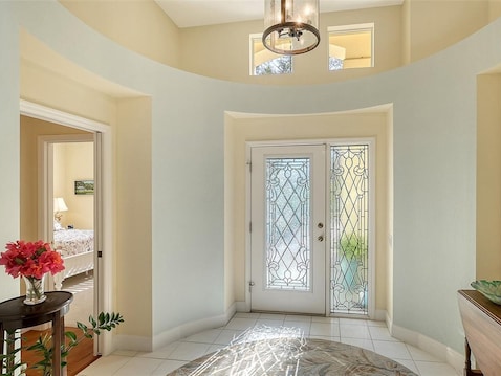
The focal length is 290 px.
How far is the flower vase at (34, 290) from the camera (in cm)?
147.0
